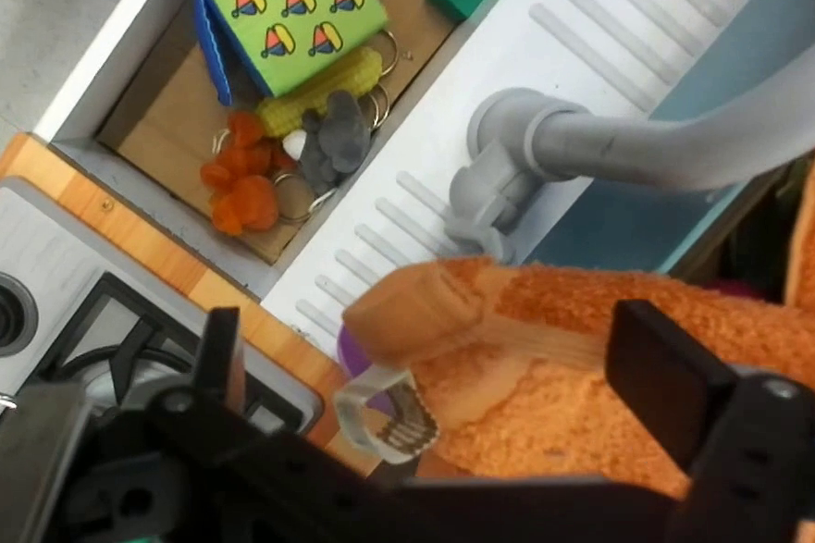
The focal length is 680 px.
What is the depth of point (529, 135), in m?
0.28
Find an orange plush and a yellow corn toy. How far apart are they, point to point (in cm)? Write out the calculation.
Orange plush: pixel (244, 179), depth: about 41.1 cm
Yellow corn toy: pixel (323, 93), depth: about 40.6 cm
Offset across the image: about 7.0 cm
Depth offset = 41.1 - 40.6 = 0.5 cm
Straight-line distance = sqrt(offset across the image^2 + depth offset^2) = sqrt(7.0^2 + 0.5^2) = 7.0 cm
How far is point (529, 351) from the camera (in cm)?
19.1
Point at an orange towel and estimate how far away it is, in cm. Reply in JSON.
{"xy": [545, 424], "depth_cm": 19.7}
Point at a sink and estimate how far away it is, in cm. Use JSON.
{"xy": [550, 228], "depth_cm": 30.9}
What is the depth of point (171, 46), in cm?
41.7
